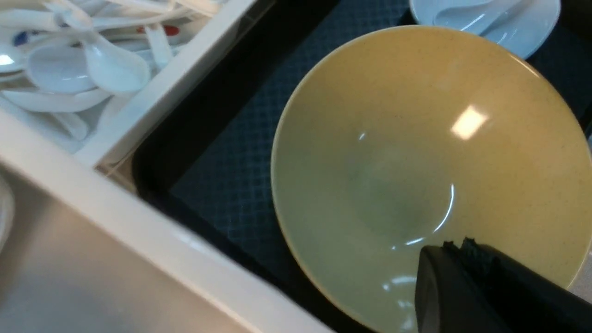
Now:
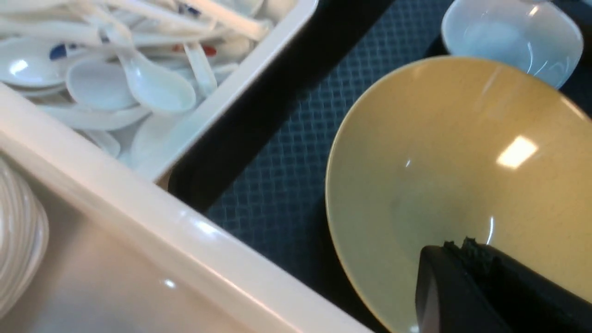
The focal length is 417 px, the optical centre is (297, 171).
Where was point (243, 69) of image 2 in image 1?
[194, 46]
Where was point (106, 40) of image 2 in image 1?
[66, 26]
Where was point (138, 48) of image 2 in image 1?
[99, 31]
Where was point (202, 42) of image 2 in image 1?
[163, 23]
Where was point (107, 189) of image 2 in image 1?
[39, 165]
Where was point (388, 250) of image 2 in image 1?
[348, 222]
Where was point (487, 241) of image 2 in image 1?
[451, 212]
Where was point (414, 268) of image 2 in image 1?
[375, 239]
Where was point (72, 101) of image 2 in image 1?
[34, 86]
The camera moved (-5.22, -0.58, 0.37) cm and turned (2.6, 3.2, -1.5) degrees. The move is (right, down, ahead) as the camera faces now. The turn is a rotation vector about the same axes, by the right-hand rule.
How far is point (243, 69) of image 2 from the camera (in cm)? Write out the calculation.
Same point in image 1: (194, 46)
Lens distortion: small
With the camera's turn undone = (194, 46) rotated by (-2.6, -3.2, 1.5) degrees = (173, 62)
Parallax in x = 173 - 243 = -70 px
Pixels from centre = 173 - 297 = -124 px
Depth = (focal length · move right - pixels from centre · move ahead) / parallax = (417 · (-5.22) - (-124) · 0.37) / (-70) = (-2176.74 - (-45.88)) / (-70) = -2130.86 / (-70) = 30.4 cm
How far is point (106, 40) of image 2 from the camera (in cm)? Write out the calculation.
Same point in image 1: (66, 26)
Lens distortion: small
With the camera's turn undone = (66, 26) rotated by (-2.6, -3.2, 1.5) degrees = (42, 36)
Parallax in x = 42 - 106 = -64 px
Pixels from centre = 42 - 297 = -255 px
Depth = (focal length · move right - pixels from centre · move ahead) / parallax = (417 · (-5.22) - (-255) · 0.37) / (-64) = (-2176.74 - (-94.35)) / (-64) = -2082.39 / (-64) = 32.5 cm
